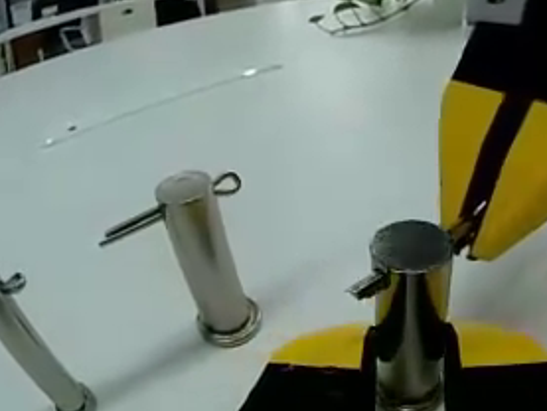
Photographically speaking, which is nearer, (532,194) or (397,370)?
(532,194)

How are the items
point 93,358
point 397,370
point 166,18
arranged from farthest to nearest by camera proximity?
1. point 166,18
2. point 93,358
3. point 397,370

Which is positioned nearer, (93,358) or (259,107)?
(93,358)

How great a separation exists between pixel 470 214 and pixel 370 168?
0.15m

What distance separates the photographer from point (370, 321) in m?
0.15

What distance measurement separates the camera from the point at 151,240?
221 mm

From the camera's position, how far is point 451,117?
0.365 feet

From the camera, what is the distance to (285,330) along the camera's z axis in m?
0.16

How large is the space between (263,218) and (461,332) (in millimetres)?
139

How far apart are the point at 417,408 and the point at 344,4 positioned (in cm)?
59.7

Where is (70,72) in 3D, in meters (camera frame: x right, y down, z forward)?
(-0.375, -0.208, 0.653)

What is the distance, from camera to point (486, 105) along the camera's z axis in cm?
10.2

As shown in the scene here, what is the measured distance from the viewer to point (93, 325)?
0.567 ft

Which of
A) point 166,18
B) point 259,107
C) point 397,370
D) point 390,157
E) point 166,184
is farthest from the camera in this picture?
point 166,18

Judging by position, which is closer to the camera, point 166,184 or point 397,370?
point 397,370

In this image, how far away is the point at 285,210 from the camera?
228 millimetres

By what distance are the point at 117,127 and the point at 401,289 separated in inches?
13.59

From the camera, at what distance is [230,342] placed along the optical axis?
155 millimetres

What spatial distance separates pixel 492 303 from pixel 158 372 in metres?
0.13

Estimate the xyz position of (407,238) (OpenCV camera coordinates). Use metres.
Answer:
(0.032, 0.008, 0.098)

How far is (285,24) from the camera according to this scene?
2.479 ft

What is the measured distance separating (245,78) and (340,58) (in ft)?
0.41

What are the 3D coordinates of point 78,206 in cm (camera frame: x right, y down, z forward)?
(-13.3, 0.5, 26.1)
